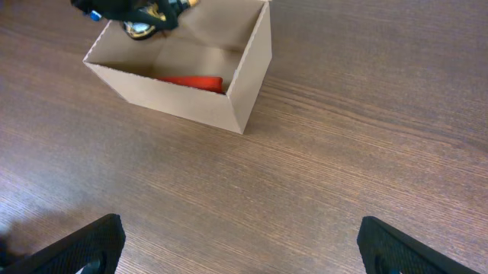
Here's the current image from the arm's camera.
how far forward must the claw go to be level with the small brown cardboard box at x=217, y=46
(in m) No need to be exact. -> about 0.35 m
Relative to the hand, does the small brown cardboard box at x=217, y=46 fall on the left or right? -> left
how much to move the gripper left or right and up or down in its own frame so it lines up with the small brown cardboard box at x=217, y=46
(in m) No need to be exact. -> 0.04 m left / 0.04 m up
